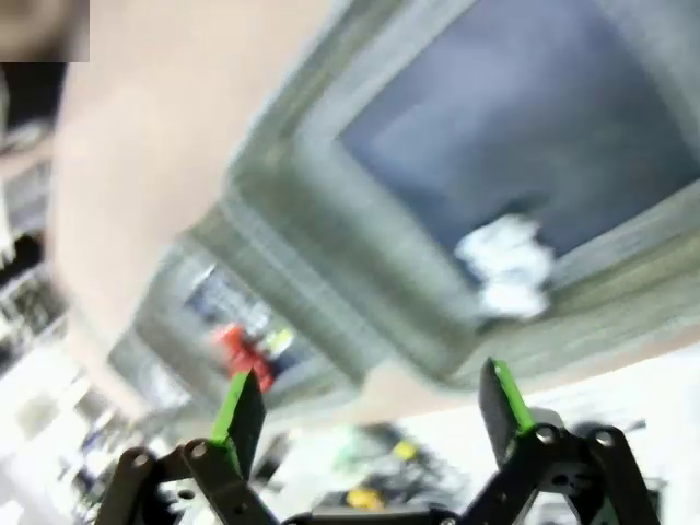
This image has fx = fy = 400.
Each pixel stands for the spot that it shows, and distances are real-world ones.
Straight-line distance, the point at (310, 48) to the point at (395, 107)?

0.094 m

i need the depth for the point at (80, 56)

0.343 m

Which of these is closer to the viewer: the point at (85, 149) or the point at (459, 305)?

the point at (459, 305)

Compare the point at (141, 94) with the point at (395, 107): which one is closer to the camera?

the point at (395, 107)

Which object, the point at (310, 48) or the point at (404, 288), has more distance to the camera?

the point at (404, 288)

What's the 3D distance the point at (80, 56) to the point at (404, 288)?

0.446 m

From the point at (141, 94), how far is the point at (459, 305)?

0.363 m

